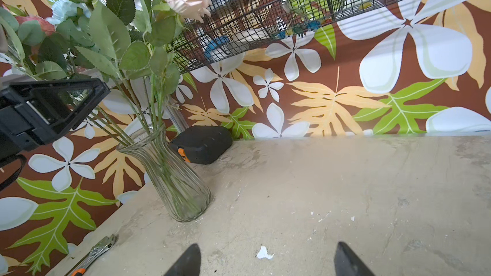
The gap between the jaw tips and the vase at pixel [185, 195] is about 0.39m.
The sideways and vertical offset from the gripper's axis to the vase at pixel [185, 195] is 0.18m left and 0.20m down.
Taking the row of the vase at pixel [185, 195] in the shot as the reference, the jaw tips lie below it.
